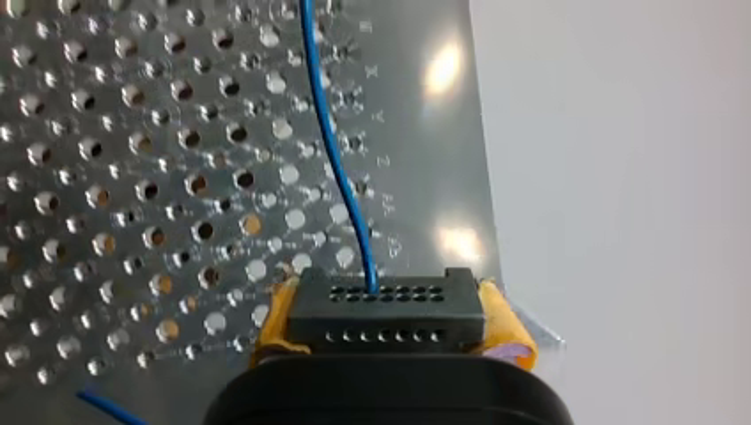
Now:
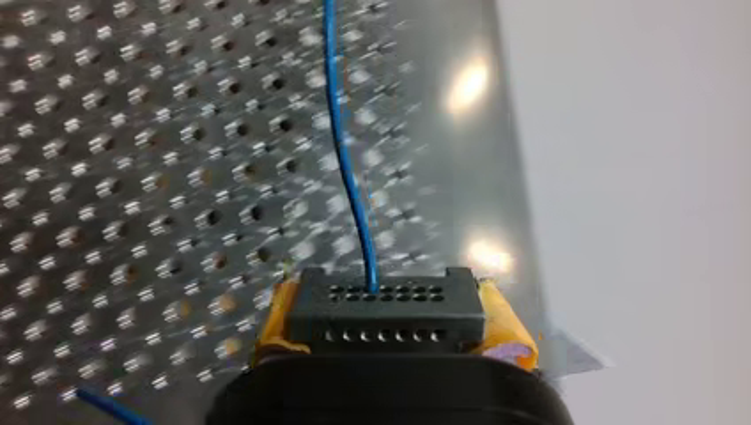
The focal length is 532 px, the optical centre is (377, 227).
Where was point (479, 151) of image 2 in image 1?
[445, 157]
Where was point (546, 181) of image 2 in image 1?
[514, 187]
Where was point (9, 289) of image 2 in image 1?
out of view
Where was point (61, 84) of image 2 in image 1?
out of view
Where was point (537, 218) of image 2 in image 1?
[506, 225]
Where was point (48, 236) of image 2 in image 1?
out of view
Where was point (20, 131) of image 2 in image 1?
out of view
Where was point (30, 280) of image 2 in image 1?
out of view
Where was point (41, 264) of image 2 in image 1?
out of view
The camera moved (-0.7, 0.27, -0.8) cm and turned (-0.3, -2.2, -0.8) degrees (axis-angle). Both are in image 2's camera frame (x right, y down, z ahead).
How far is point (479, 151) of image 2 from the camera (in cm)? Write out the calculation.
Same point in image 1: (445, 157)
Lens distortion: small
Without the rotation = (445, 157) rotated by (0.3, 2.2, 0.8) degrees = (467, 155)
Disparity in x = 467 - 479 = -12 px
Pixels from centre = 467 - 377 = 90 px
Depth = (focal length × move right - pixels from centre × move ahead) / disparity = (532 × (-0.7) - 90 × (-0.8)) / (-12) = (-372.4 - (-72)) / (-12) = -300.4 / (-12) = 25.0 cm
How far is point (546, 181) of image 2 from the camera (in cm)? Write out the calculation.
Same point in image 1: (514, 187)
Lens distortion: small
Without the rotation = (514, 187) rotated by (0.3, 2.2, 0.8) degrees = (537, 186)
Disparity in x = 537 - 546 = -9 px, too small to triangulate
Depth ≈ 27.2 cm
